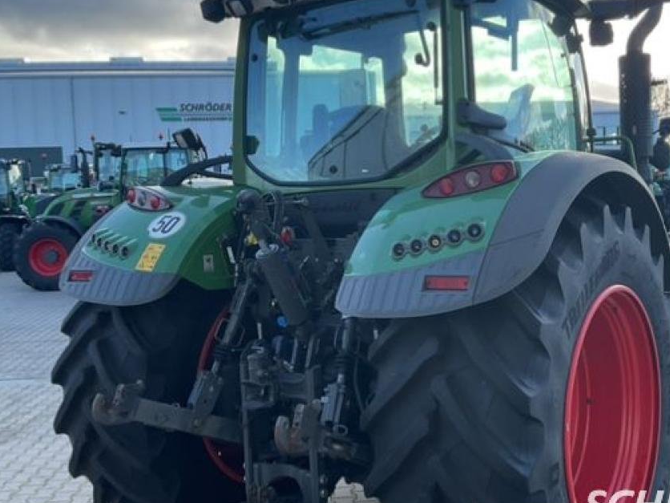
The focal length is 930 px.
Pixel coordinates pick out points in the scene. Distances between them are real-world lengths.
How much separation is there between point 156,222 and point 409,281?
1.38 m

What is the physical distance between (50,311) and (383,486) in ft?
33.7

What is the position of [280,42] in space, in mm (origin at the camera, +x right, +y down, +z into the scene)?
(-230, -882, 3971)

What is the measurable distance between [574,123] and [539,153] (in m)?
1.15

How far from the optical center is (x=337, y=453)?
2.92 metres

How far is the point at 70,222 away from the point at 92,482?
1134 cm

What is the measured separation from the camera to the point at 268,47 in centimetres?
402

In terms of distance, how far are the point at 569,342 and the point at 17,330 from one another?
9.11 m

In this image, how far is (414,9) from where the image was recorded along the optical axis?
137 inches

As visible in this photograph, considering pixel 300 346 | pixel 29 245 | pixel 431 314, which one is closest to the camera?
pixel 431 314

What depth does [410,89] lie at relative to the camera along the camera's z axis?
3.50 metres

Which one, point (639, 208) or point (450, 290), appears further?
point (639, 208)

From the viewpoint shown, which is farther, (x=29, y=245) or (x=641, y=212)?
(x=29, y=245)

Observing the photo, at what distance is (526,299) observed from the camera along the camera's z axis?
269cm

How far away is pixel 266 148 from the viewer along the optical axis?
3984 mm

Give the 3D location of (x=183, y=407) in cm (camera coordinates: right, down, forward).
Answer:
(-56, 58, 351)

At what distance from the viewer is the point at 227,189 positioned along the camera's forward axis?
3952 mm

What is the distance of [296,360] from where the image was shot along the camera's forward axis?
3281 mm

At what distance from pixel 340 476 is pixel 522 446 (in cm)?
86

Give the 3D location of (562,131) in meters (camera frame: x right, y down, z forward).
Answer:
(0.98, -0.52, 3.99)

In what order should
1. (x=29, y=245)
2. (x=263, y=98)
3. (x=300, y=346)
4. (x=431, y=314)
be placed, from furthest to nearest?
(x=29, y=245) → (x=263, y=98) → (x=300, y=346) → (x=431, y=314)

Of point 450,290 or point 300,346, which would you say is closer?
point 450,290

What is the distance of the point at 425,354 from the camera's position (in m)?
2.66
